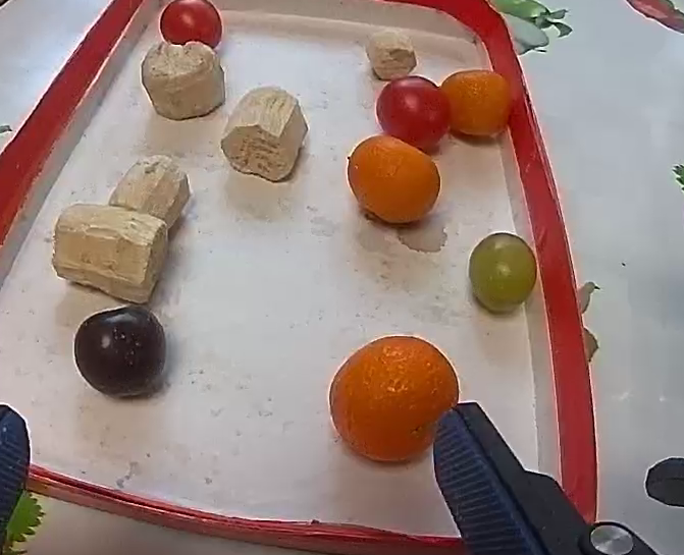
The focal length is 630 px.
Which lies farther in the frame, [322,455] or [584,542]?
[322,455]

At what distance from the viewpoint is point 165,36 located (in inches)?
11.56

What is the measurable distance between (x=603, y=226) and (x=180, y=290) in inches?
7.35

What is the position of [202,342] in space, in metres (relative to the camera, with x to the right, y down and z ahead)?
(-0.046, 0.022, 0.203)

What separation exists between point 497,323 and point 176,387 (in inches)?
4.55

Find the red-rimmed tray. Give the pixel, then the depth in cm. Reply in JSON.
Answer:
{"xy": [17, 178], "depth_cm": 21.4}

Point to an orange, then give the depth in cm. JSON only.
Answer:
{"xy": [395, 397], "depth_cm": 16.5}

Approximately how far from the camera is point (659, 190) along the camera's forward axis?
0.29 m

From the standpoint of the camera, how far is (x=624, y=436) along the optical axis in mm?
204

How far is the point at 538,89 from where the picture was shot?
33.4 centimetres

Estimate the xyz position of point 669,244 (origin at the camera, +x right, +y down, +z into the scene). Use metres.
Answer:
(0.156, -0.013, 0.268)

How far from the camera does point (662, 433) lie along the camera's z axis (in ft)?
0.68

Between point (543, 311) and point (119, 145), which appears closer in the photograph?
point (543, 311)

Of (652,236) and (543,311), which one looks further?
(652,236)

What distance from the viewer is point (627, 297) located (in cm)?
24.4

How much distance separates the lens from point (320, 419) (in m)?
0.19

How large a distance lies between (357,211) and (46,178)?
0.13 m

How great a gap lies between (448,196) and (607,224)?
0.256 feet

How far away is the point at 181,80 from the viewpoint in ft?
0.84
